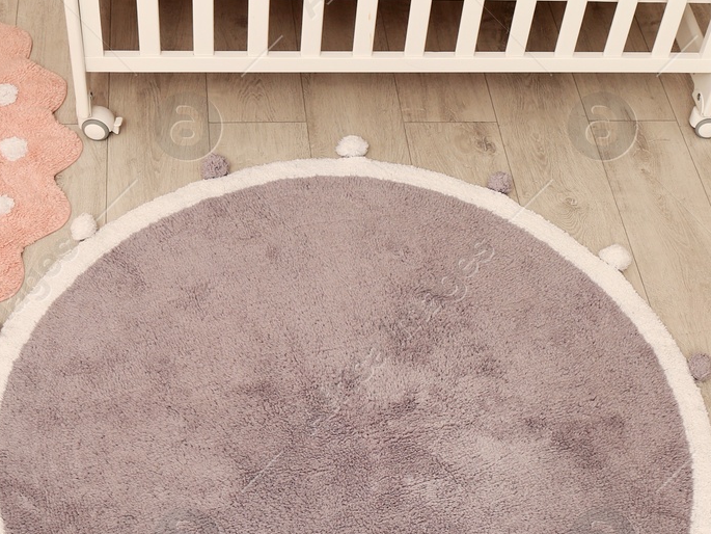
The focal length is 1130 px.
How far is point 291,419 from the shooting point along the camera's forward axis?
5.77ft

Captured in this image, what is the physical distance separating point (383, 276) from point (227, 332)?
0.95 feet

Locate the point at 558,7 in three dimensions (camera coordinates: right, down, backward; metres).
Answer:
(0.44, -0.56, -2.49)

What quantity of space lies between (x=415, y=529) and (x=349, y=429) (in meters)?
0.20

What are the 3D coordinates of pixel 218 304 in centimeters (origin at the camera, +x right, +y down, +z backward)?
(-23, 6, -189)

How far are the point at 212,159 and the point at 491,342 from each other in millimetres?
613

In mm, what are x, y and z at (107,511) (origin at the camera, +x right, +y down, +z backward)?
(-361, 357, -1645)

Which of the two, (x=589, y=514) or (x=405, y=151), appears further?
(x=405, y=151)

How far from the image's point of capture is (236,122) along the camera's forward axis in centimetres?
218

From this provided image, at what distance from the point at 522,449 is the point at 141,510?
587mm

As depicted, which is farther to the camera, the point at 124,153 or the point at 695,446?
the point at 124,153

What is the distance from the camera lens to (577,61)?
83.8 inches

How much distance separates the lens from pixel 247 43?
216cm

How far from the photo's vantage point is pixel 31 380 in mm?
1779

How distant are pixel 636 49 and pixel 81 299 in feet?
4.19

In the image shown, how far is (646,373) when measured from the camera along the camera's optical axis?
6.08 ft

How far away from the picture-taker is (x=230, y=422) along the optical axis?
1750mm

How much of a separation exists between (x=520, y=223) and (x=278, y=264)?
17.6 inches

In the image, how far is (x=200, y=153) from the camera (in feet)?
6.99

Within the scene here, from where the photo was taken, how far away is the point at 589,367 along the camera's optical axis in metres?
1.85
